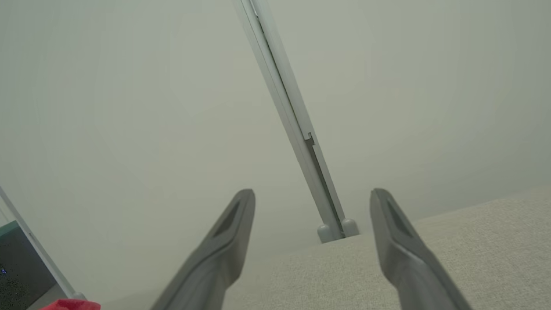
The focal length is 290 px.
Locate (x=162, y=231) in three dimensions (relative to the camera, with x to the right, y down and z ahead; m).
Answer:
(-0.342, 0.235, 0.904)

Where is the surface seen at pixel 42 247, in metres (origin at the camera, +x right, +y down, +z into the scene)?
(-0.790, 0.315, 1.027)

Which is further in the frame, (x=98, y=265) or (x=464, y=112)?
(x=98, y=265)

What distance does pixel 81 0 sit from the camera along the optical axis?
0.74 meters

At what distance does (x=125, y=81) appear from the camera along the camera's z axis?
78.8 cm

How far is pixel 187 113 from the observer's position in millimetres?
776

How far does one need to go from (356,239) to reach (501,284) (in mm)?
224

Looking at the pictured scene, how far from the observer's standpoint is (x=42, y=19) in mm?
781

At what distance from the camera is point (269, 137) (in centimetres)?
74.7

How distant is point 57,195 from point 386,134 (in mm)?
999

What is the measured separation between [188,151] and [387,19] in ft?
1.92

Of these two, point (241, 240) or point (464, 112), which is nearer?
point (241, 240)

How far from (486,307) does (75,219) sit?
110.5 cm

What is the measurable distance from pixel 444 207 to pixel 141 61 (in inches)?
33.37

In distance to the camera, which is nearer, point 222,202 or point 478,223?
point 478,223

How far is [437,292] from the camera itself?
0.203ft

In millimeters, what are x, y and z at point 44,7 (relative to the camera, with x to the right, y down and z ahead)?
(-569, -363, 770)

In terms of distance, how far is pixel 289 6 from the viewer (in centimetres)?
64.8

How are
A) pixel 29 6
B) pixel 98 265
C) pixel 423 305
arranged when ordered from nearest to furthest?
1. pixel 423 305
2. pixel 29 6
3. pixel 98 265

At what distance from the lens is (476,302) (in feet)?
0.79

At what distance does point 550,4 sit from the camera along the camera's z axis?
0.51 m

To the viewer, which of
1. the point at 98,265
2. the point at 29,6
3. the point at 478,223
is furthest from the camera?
the point at 98,265

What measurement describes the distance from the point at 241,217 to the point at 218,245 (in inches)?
0.53
